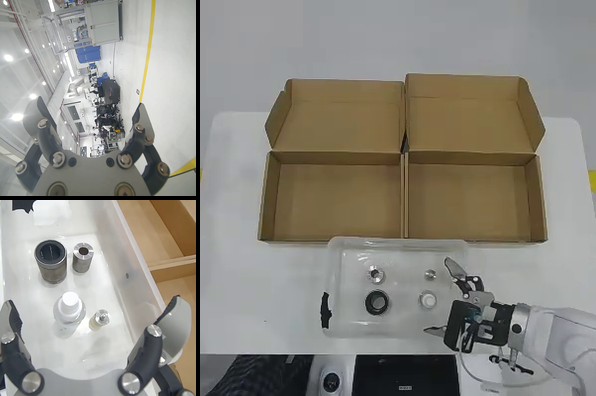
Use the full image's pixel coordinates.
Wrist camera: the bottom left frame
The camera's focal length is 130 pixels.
1. What is the length of the bushing at (82, 257) at its widest or tallest, whichever is longer?
Maybe 6.0 centimetres.
2. Let's figure out how wide the bushing at (82, 257) is.
About 3.4 centimetres.
3. How much distance separates the camera from the bearing at (50, 262)?
20.5 centimetres from the camera.
